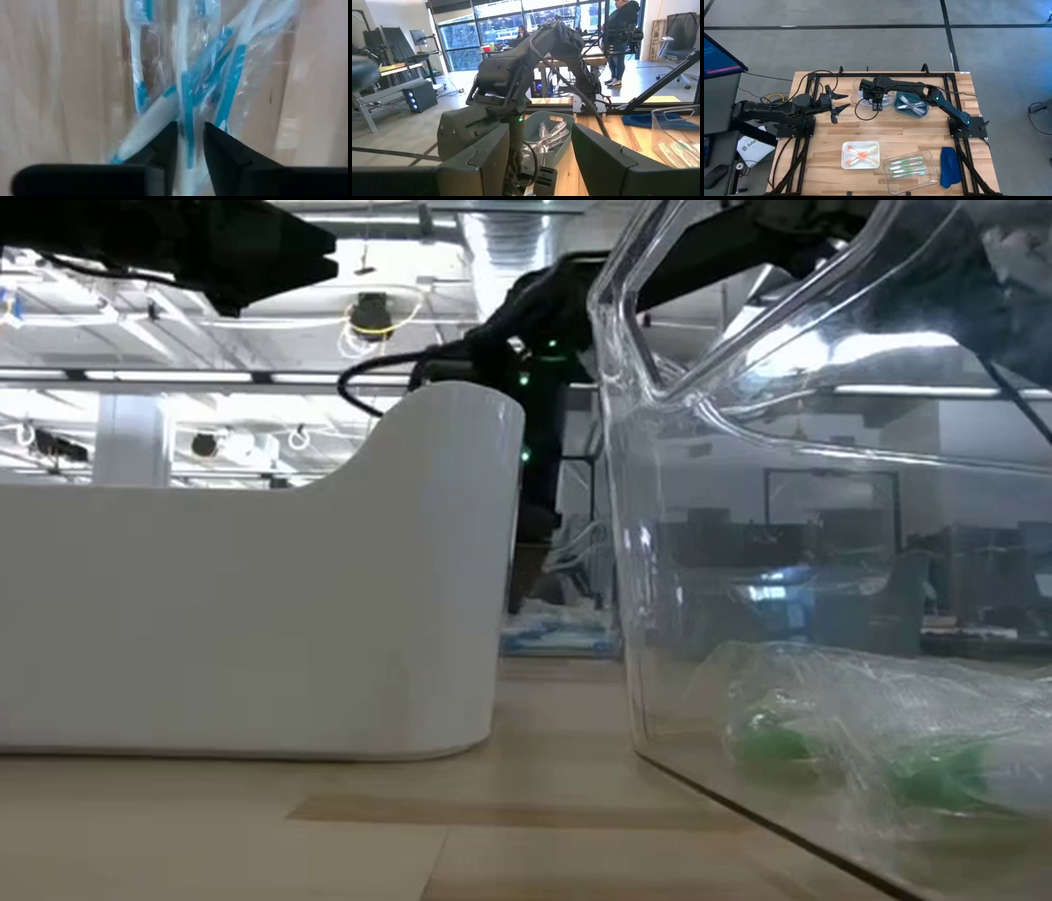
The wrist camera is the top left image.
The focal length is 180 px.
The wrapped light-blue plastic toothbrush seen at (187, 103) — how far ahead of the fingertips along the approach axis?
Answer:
0.6 cm
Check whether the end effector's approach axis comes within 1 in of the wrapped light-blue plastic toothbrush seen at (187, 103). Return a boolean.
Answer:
true
